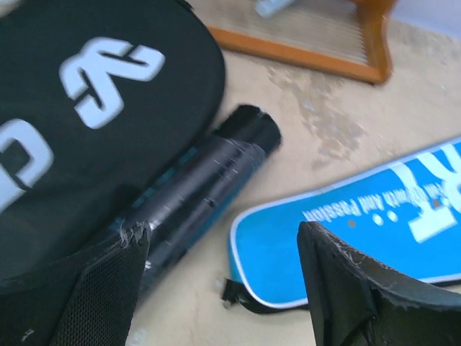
distance left right from fingers to the black tube near [204, 181]? Reply in plain English.
=> With respect to the gripper tips, the lateral displacement of the black tube near [204, 181] is 30 mm to the left.
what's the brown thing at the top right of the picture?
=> part of a wooden frame
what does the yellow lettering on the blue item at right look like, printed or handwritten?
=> The lettering is white, not yellow, and it looks printed.
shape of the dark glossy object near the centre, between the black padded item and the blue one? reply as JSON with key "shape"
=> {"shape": "cylinder"}
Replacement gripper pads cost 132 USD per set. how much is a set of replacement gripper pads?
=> 132 USD
